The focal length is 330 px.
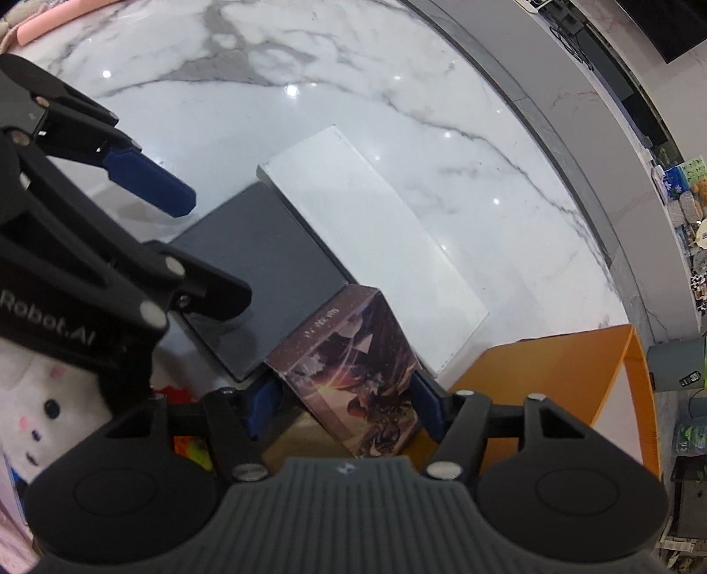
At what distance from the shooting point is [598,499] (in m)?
0.038

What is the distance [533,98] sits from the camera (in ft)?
3.794

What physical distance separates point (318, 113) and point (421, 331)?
0.174 metres

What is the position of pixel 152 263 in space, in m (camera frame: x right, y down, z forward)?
(-0.054, -0.009, 0.078)

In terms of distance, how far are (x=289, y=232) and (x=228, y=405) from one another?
3.95 inches

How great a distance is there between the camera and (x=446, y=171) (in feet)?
0.824

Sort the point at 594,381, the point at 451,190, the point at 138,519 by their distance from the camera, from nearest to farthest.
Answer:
the point at 138,519
the point at 594,381
the point at 451,190

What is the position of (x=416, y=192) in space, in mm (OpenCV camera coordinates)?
(48, -78, 234)

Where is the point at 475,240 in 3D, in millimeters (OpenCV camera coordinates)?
(97, -45, 246)

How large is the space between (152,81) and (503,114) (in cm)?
35.7

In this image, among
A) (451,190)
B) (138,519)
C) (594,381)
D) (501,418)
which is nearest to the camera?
(138,519)

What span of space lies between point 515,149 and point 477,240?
14.8 cm

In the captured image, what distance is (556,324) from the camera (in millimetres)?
266

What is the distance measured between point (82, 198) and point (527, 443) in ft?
0.402

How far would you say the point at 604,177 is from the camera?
43.12 inches

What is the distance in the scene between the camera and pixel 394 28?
285 mm

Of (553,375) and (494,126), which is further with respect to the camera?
(494,126)

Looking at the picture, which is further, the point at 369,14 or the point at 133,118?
the point at 369,14

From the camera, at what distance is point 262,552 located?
35mm

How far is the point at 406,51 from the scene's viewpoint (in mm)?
278

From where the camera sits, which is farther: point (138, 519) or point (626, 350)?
point (626, 350)

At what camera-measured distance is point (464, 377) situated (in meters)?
0.212

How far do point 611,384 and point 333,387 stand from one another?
4.77 inches
